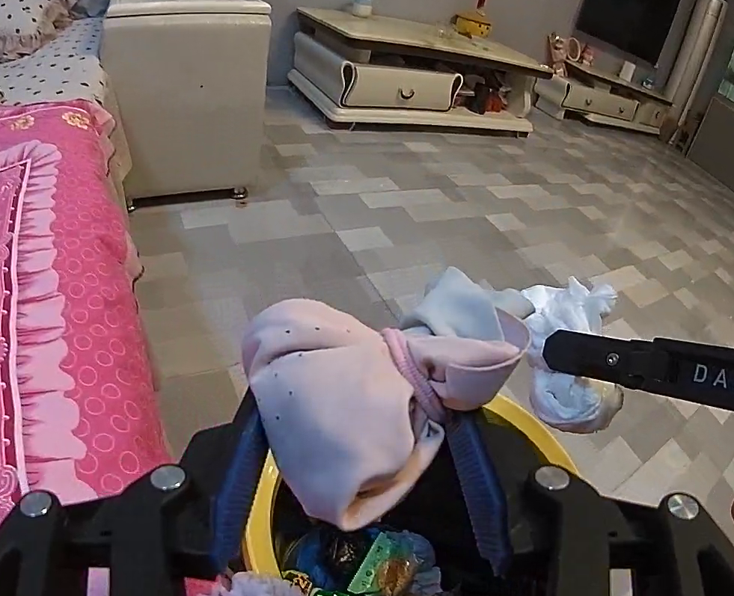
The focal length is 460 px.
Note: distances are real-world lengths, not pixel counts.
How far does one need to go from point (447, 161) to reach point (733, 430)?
1.569 m

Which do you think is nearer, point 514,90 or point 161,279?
point 161,279

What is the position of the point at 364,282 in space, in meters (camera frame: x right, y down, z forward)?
(-0.006, -0.042, 1.220)

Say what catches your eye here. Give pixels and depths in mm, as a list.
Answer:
- cream cabinet (187,85): 1052 mm
- grey tiled floor (473,220): 1585 mm
- low cream table (412,63): 1924 mm

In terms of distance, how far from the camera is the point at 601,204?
202.3cm

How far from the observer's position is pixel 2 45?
91.2cm

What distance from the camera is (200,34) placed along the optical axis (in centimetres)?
97.7

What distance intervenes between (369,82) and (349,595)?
188.5cm

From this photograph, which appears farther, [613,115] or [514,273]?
[613,115]

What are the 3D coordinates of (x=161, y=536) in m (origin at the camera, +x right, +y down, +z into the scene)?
(-0.034, 0.041, 0.064)

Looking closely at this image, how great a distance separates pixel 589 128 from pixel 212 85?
10.340 feet

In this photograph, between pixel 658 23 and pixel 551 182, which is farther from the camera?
pixel 658 23

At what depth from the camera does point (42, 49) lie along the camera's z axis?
0.970 metres

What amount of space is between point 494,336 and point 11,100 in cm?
106.6

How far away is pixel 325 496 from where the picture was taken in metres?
0.096

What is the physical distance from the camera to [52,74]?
31.80 inches

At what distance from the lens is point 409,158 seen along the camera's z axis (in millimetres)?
1876

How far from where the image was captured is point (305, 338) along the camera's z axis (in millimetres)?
110
